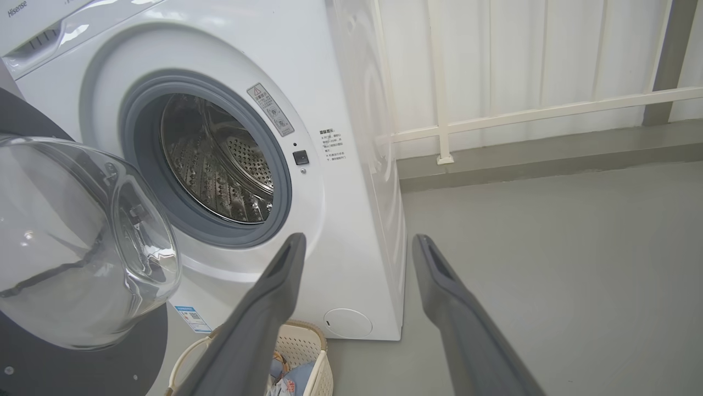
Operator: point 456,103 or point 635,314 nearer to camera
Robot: point 635,314
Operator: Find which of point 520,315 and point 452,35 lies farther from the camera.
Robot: point 452,35
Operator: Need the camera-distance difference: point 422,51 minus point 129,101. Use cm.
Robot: 65.6
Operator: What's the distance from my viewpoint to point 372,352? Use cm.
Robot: 62.3
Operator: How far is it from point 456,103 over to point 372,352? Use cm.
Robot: 113.7
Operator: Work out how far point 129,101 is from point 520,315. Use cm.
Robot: 88.2
